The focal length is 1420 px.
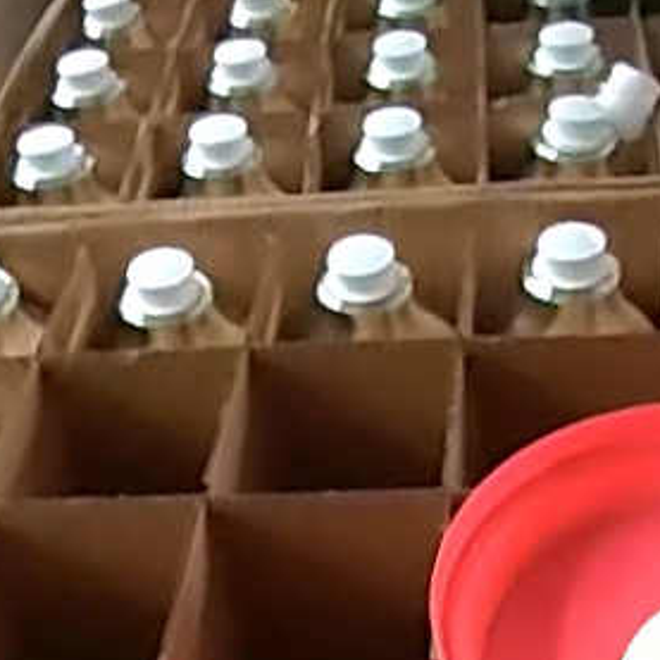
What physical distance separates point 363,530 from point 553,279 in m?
0.216

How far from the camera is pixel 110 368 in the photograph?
31.93 inches

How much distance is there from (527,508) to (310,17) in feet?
2.260

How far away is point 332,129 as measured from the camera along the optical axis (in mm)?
1034

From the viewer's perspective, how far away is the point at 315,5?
1228mm

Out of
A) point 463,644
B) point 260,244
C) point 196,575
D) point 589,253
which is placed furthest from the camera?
point 260,244

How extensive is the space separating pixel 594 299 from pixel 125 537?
0.302 meters

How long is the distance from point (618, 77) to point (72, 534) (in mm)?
506

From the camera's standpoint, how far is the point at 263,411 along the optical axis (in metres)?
0.807

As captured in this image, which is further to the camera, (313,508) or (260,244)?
(260,244)

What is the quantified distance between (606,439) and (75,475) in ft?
1.093

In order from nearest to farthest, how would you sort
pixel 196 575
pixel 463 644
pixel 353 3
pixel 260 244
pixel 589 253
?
pixel 463 644, pixel 196 575, pixel 589 253, pixel 260 244, pixel 353 3

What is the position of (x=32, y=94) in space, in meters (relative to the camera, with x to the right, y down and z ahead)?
(-0.235, -0.186, 1.141)

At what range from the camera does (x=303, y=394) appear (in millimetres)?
802

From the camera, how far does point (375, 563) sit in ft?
2.235

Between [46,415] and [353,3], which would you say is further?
[353,3]

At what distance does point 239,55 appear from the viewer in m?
1.083

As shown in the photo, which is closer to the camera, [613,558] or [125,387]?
[613,558]

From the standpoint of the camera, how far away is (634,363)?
30.27 inches

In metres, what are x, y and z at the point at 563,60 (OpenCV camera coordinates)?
(0.173, -0.199, 1.051)

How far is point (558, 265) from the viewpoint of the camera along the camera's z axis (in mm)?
813

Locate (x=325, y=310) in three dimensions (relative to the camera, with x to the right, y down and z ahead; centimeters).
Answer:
(-0.3, -1.1, 85.7)

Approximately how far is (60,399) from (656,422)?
347 millimetres
